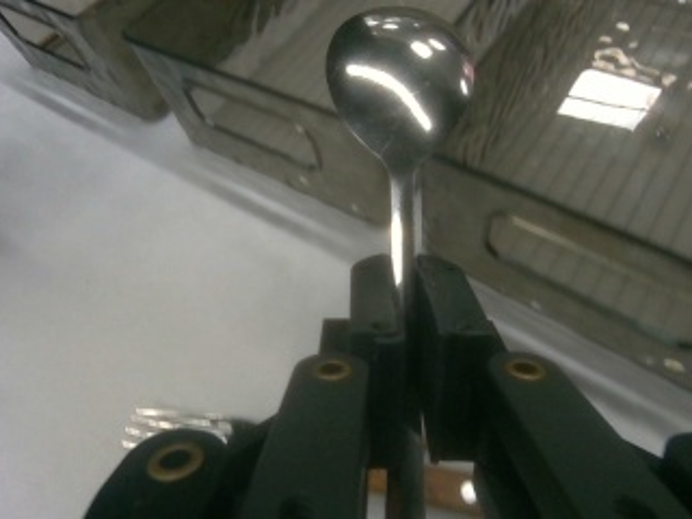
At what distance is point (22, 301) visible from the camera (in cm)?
25.8

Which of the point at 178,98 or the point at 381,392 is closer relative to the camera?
the point at 381,392

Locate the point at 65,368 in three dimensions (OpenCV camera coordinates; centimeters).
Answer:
(-13.7, 5.4, 23.4)

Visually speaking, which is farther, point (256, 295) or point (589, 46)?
point (589, 46)

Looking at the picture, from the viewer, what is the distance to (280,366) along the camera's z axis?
0.218m

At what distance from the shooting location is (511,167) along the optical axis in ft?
0.827

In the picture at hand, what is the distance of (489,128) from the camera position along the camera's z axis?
0.236 metres

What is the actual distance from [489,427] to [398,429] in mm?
15

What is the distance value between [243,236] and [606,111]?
218mm

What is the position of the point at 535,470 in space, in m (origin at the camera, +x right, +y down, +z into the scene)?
(0.022, 0.024, 0.053)

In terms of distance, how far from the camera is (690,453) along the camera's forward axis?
54mm

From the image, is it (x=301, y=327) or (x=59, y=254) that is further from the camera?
(x=59, y=254)

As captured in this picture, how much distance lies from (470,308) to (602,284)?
0.111m

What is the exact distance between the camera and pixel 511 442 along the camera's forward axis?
59 millimetres

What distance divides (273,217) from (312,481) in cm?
22.1

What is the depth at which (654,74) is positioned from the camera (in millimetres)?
273

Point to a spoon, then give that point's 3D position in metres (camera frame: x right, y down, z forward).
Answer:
[401,89], at (0.011, -0.033, 0.090)

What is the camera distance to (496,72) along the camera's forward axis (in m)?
0.207
